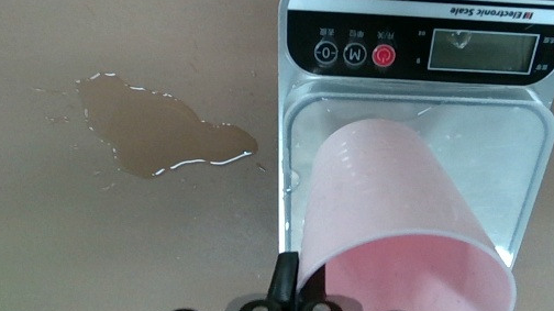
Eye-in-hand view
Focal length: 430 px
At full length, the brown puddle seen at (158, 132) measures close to 8.9 centimeters.
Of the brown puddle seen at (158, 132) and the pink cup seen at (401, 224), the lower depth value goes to the pink cup.
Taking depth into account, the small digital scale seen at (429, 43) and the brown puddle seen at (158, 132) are 16.5 centimeters apart.
